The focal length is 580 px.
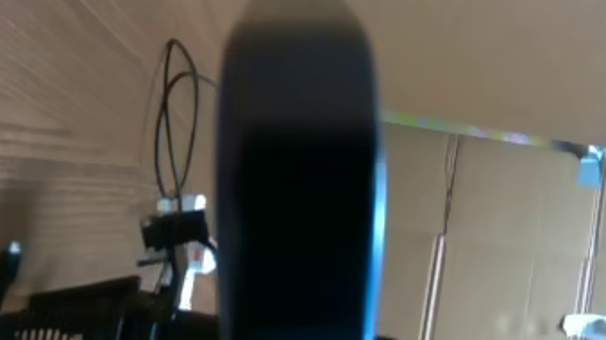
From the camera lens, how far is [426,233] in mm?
1196

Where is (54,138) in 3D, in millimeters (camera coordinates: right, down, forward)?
(-183, -22, 431)

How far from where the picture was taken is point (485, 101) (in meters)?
1.04

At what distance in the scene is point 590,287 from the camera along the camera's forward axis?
117.0 cm

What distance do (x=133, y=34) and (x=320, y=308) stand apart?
551 mm

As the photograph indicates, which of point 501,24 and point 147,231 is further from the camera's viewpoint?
point 501,24

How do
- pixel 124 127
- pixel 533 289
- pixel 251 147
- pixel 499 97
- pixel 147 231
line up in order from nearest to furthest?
1. pixel 251 147
2. pixel 147 231
3. pixel 124 127
4. pixel 499 97
5. pixel 533 289

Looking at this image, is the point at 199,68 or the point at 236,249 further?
the point at 199,68

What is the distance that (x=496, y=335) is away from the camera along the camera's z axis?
1158mm

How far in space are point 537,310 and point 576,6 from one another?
0.69m

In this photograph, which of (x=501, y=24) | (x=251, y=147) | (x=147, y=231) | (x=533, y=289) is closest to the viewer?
(x=251, y=147)

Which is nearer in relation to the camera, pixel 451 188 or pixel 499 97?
pixel 499 97

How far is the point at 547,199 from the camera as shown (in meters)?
1.20

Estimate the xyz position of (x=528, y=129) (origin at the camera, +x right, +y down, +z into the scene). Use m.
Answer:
(0.447, -0.078, 1.168)

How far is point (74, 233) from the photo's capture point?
0.48 meters

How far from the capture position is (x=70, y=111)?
17.81 inches

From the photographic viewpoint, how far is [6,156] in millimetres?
370

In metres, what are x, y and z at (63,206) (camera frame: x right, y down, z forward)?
(-0.189, 0.029, 0.456)

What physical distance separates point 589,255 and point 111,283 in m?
1.06

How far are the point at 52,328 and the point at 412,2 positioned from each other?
579 millimetres

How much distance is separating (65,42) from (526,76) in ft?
2.32

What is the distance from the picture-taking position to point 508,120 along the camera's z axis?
1136mm

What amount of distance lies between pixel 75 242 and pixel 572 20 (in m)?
0.62
